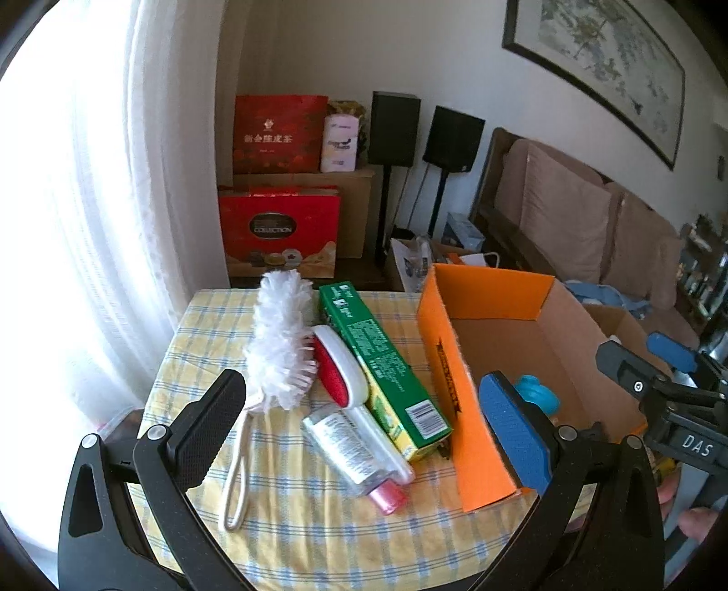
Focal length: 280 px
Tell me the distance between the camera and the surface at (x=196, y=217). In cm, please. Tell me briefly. Depth: 45 cm.
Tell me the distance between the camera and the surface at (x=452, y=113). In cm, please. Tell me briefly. Depth: 74 cm.
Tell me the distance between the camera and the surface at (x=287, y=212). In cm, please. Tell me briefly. Depth: 61 cm.
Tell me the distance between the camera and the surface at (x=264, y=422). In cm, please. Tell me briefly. Depth: 26 cm.
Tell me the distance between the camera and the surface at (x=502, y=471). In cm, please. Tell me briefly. Depth: 15 cm.
